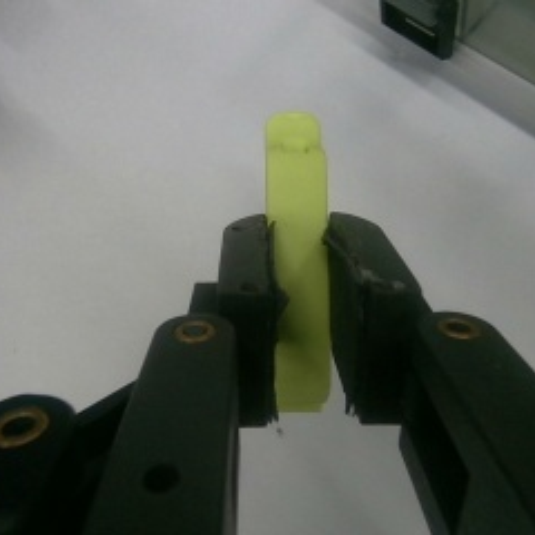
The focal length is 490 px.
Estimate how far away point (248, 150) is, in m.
0.179
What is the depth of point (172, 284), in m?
0.178
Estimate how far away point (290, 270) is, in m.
0.092
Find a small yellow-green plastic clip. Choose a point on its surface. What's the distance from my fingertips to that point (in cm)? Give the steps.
Where the fingertips would meet: pixel (300, 295), depth: about 11.2 cm
Small yellow-green plastic clip: pixel (297, 177), depth: about 9.4 cm
Ahead = object depth - fingertip depth = 9.4 - 11.2 = -1.8 cm
Right of the fingertips: about -0.2 cm
Down from the fingertips: about -2.4 cm
Total distance = sqrt(ahead^2 + right^2 + down^2) = sqrt((-1.8)^2 + (-0.2)^2 + (-2.4)^2) = 3.0 cm
